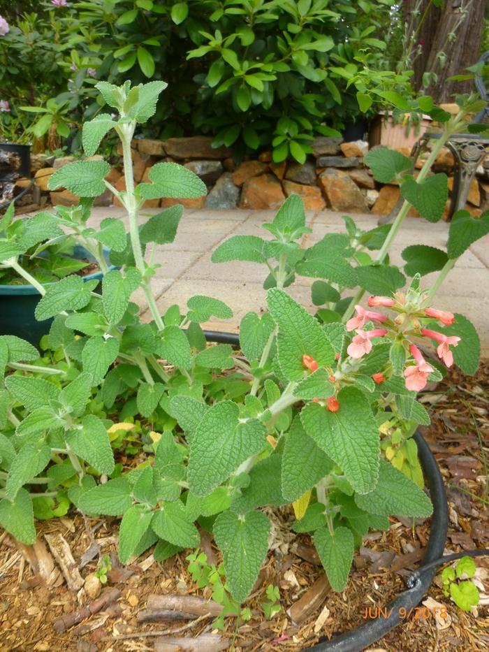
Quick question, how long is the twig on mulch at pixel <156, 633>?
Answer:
I make the twig on mulch at pixel <156, 633> about 88 millimeters.
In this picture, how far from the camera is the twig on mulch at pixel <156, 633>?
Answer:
Looks like 536 millimeters.
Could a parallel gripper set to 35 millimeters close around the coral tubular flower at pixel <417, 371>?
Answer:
Yep
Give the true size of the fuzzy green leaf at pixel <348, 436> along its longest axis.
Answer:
Looks like 61 millimeters.
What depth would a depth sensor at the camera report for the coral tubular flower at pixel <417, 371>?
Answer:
407 millimeters or so.
